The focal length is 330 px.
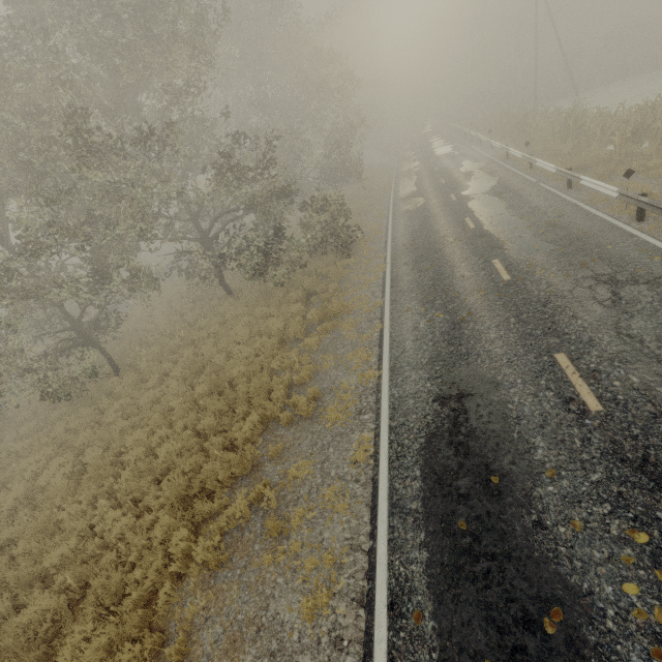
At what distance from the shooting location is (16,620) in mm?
6090

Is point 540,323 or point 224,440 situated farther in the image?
point 224,440

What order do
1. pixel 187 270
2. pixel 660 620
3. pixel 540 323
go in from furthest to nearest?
1. pixel 187 270
2. pixel 540 323
3. pixel 660 620

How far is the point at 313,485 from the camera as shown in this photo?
6570 mm

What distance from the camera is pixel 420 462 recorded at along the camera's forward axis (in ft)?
19.4

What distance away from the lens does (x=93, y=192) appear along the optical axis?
1073cm

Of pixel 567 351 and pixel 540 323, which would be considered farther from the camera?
pixel 540 323

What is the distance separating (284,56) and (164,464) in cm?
2880

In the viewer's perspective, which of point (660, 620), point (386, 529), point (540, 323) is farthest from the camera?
point (540, 323)

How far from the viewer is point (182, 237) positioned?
1605 centimetres

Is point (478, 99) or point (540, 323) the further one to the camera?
point (478, 99)

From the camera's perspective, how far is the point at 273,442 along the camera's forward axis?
8016mm

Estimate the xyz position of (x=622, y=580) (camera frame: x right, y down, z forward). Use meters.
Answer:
(3.27, 2.80, 3.71)

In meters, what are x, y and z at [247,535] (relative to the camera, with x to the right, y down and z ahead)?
(-1.56, 3.83, 6.21)

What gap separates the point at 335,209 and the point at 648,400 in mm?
14462

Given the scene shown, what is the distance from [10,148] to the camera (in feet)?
36.3

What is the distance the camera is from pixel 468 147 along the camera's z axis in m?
30.4

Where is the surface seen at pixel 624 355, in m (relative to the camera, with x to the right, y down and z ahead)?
(5.41, 0.45, 6.11)

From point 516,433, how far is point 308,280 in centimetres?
1123

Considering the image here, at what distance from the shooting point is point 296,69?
956 inches

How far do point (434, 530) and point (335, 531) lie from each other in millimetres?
1708

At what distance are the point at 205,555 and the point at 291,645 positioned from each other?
213cm
